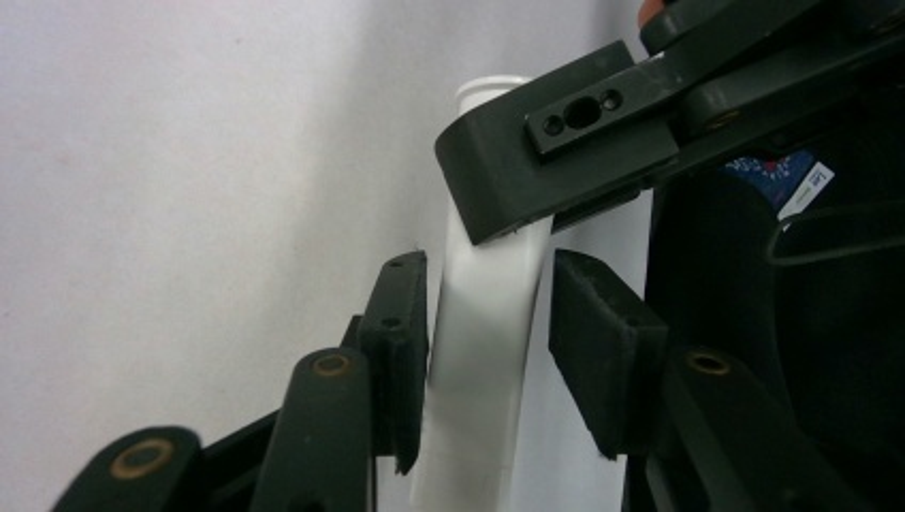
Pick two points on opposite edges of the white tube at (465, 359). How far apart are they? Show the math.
Actual span: about 1.9 cm
Endpoints: (432, 355), (523, 367)
Apparent span = sqrt((523 - 432)^2 + (367 - 355)^2) = 92 px
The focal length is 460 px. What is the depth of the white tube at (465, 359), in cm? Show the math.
Distance = focal length * actual span / apparent span = 460 * 1.9 / 92 = 9.5 cm
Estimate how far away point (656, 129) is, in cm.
7.7
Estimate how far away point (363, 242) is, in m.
0.145
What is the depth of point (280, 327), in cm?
13.5
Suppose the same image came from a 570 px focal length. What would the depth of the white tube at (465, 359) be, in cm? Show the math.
Distance = focal length * actual span / apparent span = 570 * 1.9 / 92 = 11.8 cm
